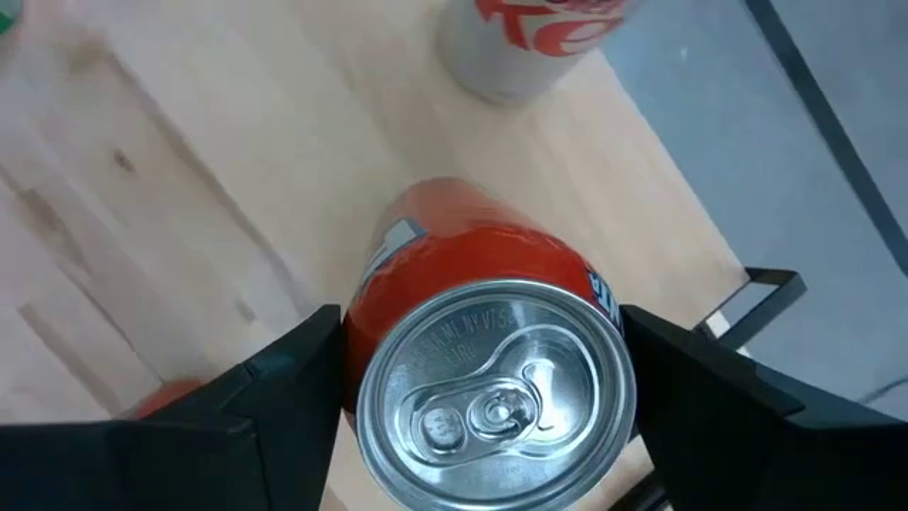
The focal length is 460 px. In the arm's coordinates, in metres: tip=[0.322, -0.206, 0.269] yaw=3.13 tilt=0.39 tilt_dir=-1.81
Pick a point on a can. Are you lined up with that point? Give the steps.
Can: pixel (490, 374)
Spot straight below the gripper: (498, 332)
Gap right in the picture ~ -0.006 m
Gap up in the picture ~ -0.005 m
Picture right, in the arm's axes = (cos(yaw), sin(yaw)) = (cos(3.13), sin(3.13)) = (-1.000, 0.012)
Picture up, in the arm's axes = (-sin(yaw), cos(yaw)) = (-0.012, -1.000)
Move = gap right * picture right + gap up * picture up = -0.006 * (-1.000, 0.012) + (-0.005) * (-0.012, -1.000) = (0.006, 0.005) m
Target = tip + move = (0.322, -0.206) + (0.006, 0.005) = (0.328, -0.201) m
Length of the move = sqrt(0.006**2 + 0.005**2) = 0.008 m
Lined up (within 0.02 m)? 0.008 < 0.02, so yes
